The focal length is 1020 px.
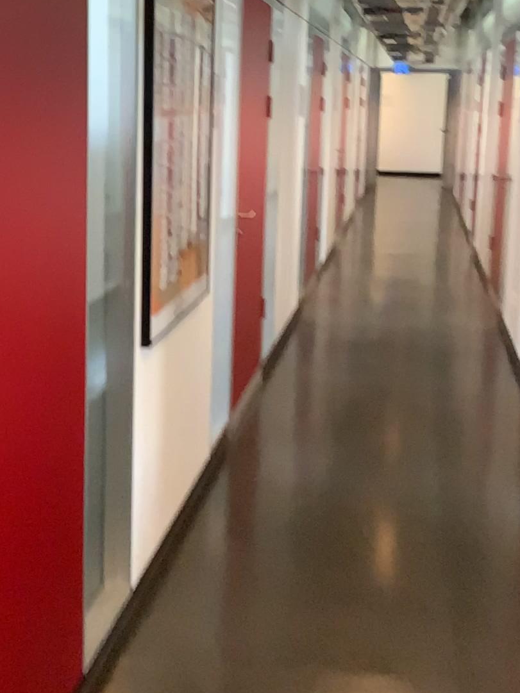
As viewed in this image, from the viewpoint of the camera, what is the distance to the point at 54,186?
235cm

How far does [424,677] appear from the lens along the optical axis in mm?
3001

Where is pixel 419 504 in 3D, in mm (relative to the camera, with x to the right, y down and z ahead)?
(636, 624, 4183)

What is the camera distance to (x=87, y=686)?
9.32 feet

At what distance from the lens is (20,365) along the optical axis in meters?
2.25

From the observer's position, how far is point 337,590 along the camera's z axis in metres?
3.47

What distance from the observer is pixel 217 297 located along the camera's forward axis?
4.57 metres

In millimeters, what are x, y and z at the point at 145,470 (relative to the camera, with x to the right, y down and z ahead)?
(-379, 408, 3448)

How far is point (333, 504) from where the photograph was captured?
13.7ft

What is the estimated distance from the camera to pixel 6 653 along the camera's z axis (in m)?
2.31

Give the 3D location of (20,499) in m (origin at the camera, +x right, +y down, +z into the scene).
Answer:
(-0.54, 0.34, 2.34)

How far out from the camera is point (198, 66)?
12.2ft
